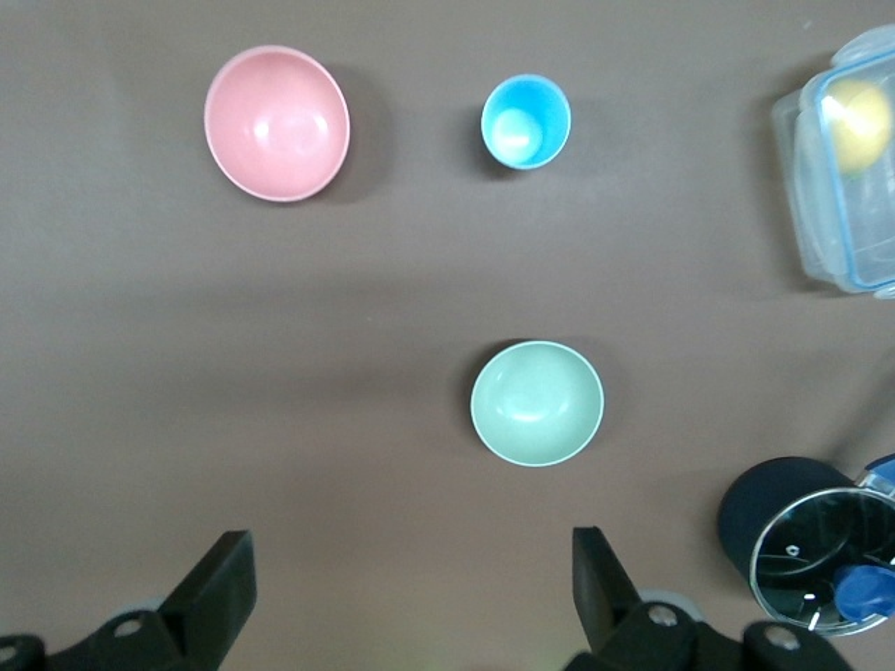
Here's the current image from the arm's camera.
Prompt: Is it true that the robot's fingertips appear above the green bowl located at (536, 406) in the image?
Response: no

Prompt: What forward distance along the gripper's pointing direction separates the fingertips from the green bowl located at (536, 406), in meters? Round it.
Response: roughly 0.42 m

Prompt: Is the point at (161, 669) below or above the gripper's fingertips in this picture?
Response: below

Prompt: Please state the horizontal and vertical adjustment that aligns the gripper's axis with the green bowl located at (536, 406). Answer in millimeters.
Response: 108 mm right and 64 mm down

